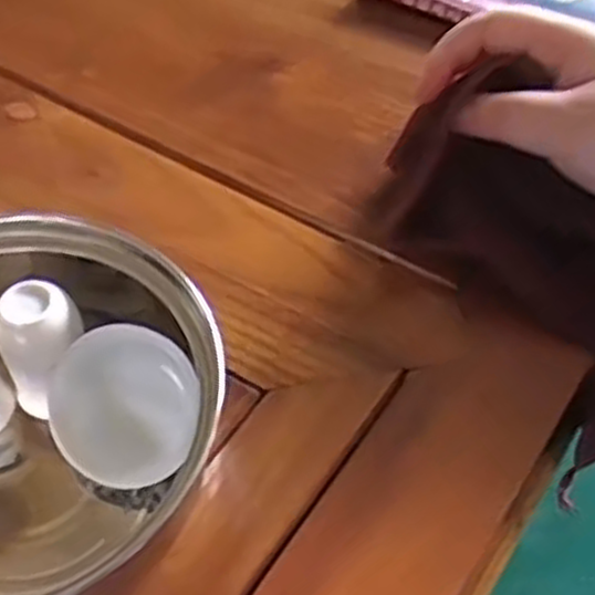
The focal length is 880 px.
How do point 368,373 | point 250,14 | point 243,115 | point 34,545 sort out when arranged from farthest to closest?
point 250,14 > point 243,115 > point 368,373 > point 34,545

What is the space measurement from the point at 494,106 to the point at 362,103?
0.386 ft

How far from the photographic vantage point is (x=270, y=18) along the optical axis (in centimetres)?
54.8

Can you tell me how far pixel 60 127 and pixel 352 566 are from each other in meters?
0.297

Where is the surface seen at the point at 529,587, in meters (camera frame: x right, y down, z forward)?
(0.297, 0.373, 1.120)

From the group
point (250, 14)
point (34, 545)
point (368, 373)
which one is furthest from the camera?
point (250, 14)

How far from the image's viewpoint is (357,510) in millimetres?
355

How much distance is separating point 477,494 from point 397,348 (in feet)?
0.265

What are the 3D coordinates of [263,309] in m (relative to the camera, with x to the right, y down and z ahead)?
(-0.016, 0.006, 0.410)

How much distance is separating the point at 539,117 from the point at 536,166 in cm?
2.4

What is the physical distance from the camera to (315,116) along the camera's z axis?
0.498m

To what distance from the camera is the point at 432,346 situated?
410mm

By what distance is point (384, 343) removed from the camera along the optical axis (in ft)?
1.337

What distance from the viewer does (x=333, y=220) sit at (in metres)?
0.450

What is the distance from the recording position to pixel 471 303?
0.424 metres

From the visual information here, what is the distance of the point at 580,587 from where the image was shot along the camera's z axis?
1090 millimetres

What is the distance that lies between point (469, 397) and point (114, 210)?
0.672 feet

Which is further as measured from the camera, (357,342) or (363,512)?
(357,342)

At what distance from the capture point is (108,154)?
0.482 meters

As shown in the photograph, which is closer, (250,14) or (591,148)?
(591,148)

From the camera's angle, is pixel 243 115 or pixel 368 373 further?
pixel 243 115

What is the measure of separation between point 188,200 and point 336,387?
14.2cm

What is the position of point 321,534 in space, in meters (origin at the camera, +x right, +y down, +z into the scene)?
(0.010, 0.096, 0.354)
